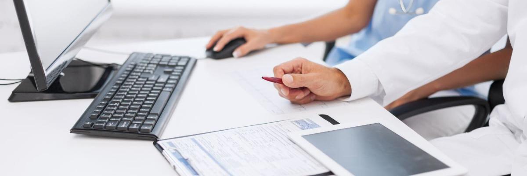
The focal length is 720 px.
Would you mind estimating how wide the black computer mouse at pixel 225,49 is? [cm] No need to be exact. Something like 5 centimetres.
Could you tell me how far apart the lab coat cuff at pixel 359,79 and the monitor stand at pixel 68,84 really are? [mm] My estimate is 639 millimetres.
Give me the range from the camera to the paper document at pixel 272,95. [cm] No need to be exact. That's 158 centimetres.
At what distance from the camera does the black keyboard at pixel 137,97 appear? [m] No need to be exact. Somewhere near 1.49 metres.
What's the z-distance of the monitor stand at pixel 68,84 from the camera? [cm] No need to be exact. I'd say 159 centimetres.
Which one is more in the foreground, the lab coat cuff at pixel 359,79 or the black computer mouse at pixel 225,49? The nearer one is the lab coat cuff.
